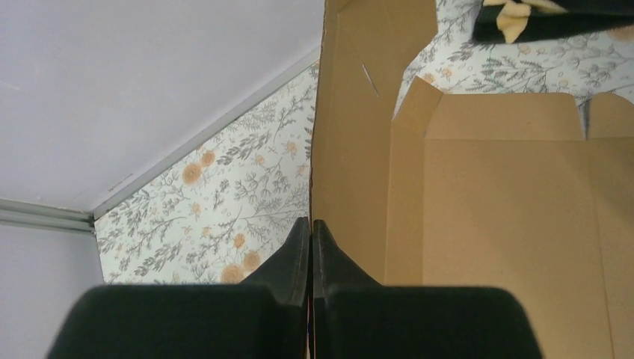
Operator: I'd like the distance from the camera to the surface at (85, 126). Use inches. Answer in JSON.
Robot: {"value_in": 19}
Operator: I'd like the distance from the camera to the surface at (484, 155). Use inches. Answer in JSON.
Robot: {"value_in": 15}
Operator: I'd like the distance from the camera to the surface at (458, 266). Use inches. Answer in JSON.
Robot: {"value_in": 14}
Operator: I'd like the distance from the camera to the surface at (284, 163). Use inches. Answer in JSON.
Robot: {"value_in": 20}
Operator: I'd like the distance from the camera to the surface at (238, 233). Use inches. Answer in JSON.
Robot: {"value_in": 20}
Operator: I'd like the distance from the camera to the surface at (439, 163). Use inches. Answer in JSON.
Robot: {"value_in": 16}
